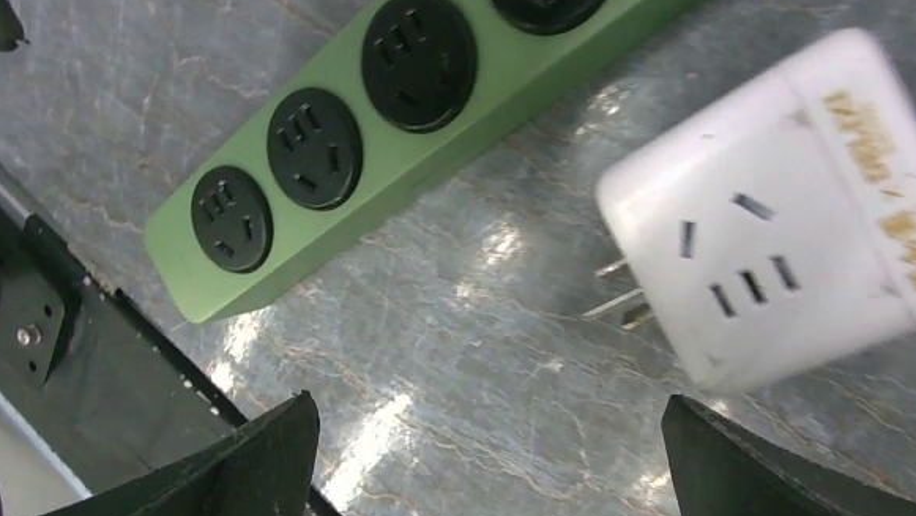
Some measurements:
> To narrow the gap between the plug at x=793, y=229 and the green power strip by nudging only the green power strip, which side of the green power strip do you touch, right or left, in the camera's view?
Left
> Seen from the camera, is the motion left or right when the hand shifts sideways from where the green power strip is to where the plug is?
Right
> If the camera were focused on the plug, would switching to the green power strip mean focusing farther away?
Yes
